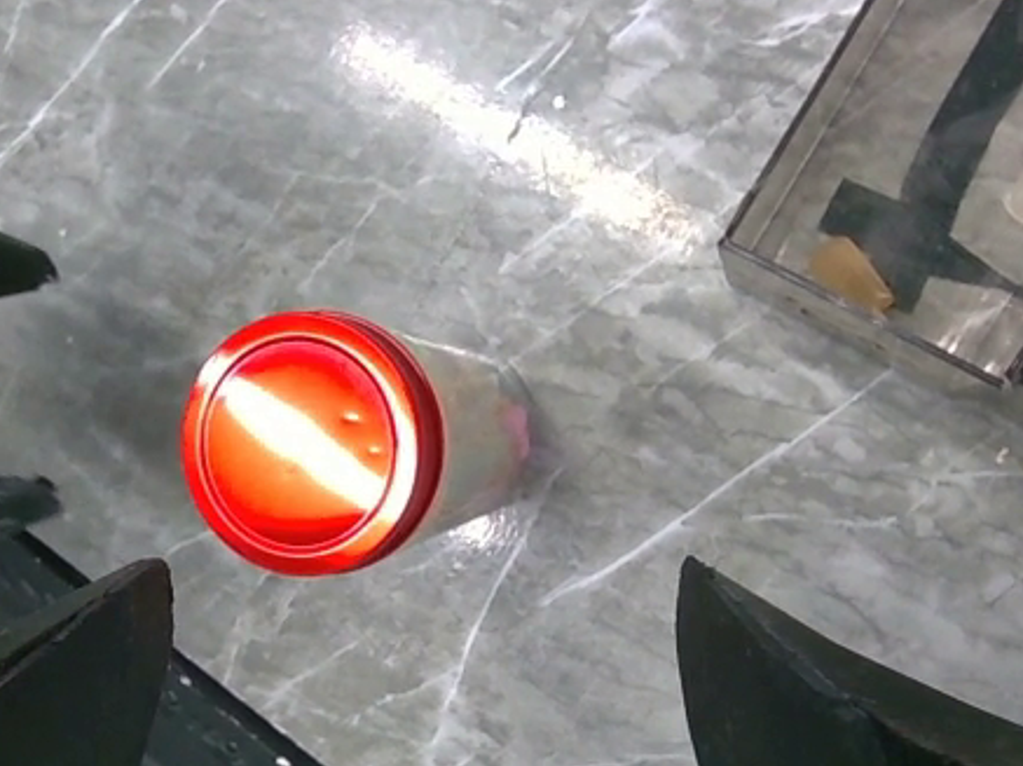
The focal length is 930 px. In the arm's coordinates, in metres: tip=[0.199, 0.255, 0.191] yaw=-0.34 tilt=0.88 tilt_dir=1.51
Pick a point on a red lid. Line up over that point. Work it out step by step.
Red lid: pixel (310, 418)
Spot straight below the gripper: (602, 502)
Offset right in the picture ≈ -0.047 m
Offset up in the picture ≈ 0.027 m
Picture right, in the arm's axes = (cos(yaw), sin(yaw)) = (cos(-0.34), sin(-0.34)) = (0.943, -0.333)
Picture up, in the arm's axes = (-sin(yaw), cos(yaw)) = (0.333, 0.943)
Move = offset right × picture right + offset up × picture up = -0.047 × (0.943, -0.333) + 0.027 × (0.333, 0.943) = (-0.035, 0.041) m
Target = tip + move = (0.199, 0.255) + (-0.035, 0.041) = (0.164, 0.296) m
Distance to move = √((-0.035)² + 0.041²) = 0.054 m
Lined up before moving (within 0.02 m)? 0.054 ≥ 0.02, so no
